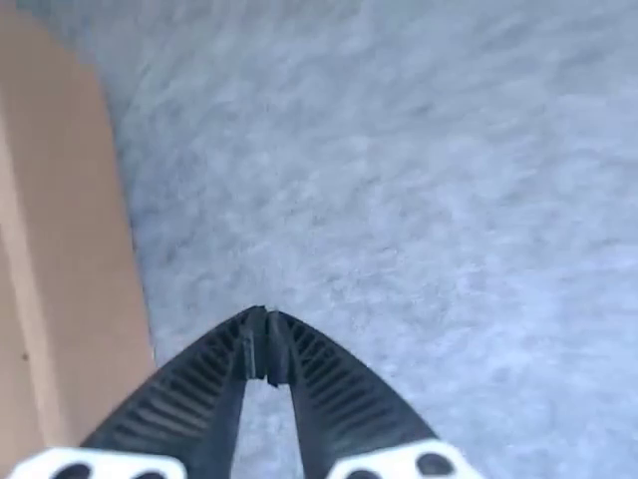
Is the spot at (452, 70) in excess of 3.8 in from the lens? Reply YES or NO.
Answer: YES
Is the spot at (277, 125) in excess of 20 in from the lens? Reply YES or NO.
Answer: NO
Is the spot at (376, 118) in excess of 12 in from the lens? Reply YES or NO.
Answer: NO
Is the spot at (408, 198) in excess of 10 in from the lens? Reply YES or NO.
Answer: NO
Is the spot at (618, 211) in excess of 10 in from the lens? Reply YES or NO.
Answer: NO
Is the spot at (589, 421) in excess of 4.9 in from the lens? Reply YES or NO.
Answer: YES
